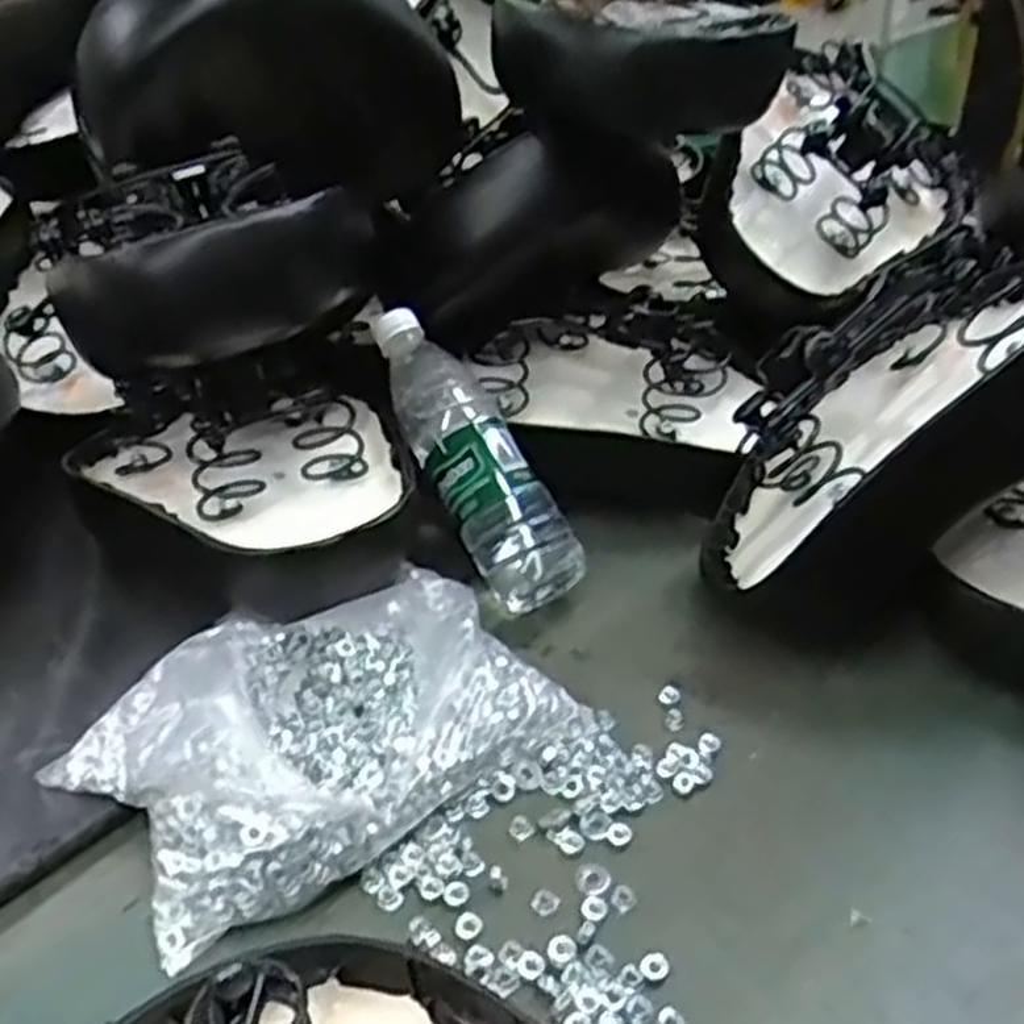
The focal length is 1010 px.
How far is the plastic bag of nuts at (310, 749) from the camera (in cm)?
56.0
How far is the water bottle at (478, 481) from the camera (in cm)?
70.1
